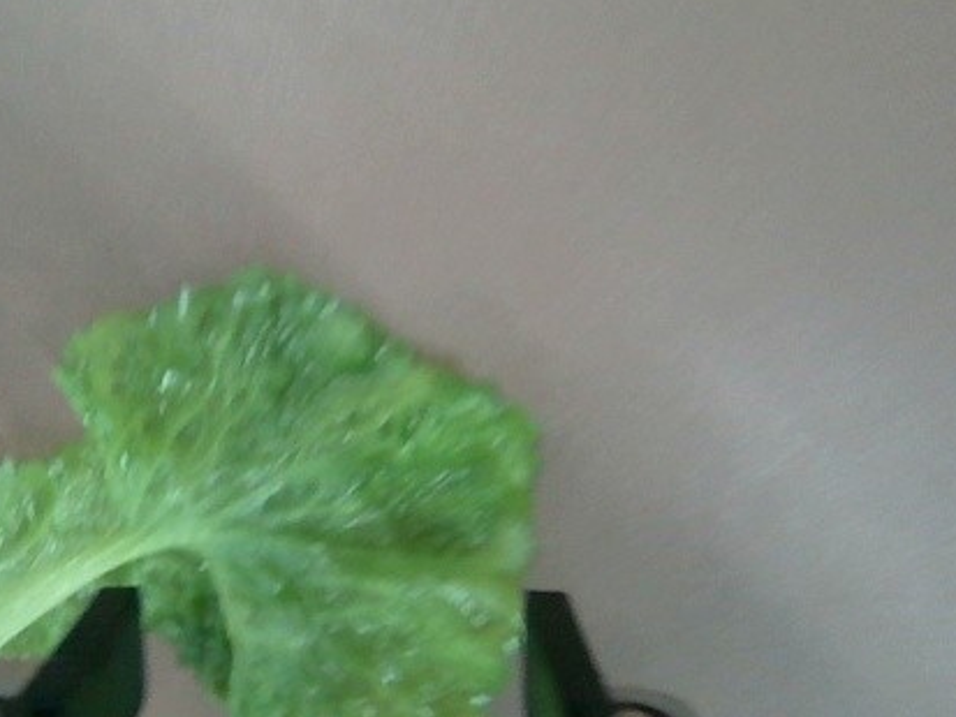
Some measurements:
The gripper's vertical error to the lettuce at column 304, row 491, expressed in its own frame, is 18 millimetres up.
Ignoring sideways offset, the lettuce at column 304, row 491 is ahead of the fingertips along the gripper's axis by 51 millimetres.
The lateral move that lines the hand up with the lettuce at column 304, row 491 is 9 millimetres to the left.
